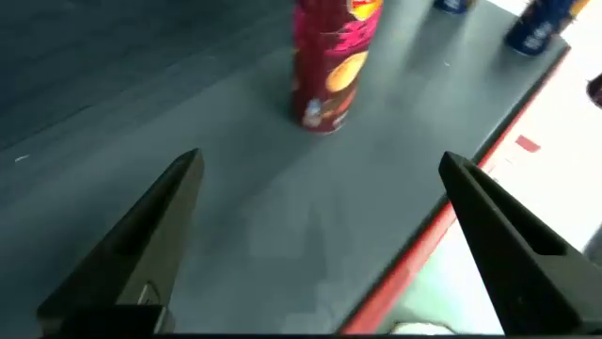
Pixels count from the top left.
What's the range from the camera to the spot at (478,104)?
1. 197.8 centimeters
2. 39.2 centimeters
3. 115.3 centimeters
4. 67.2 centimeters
2.
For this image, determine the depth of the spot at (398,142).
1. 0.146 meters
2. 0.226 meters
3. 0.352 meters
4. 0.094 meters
3.
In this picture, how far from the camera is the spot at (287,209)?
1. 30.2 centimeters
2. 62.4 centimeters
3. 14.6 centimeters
1.
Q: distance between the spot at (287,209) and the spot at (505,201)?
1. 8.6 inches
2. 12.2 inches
1.
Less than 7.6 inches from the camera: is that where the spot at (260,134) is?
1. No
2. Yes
1.
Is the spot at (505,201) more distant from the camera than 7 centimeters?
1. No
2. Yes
2.
